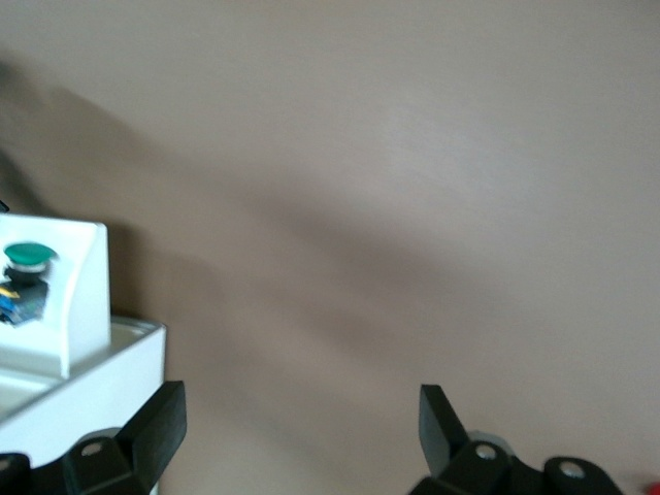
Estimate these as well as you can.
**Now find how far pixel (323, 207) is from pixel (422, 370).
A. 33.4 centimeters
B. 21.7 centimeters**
B

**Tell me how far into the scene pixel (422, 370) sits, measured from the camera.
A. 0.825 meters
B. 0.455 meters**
B

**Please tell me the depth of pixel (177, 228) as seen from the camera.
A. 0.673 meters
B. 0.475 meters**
B

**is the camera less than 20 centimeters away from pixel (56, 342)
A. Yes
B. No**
B

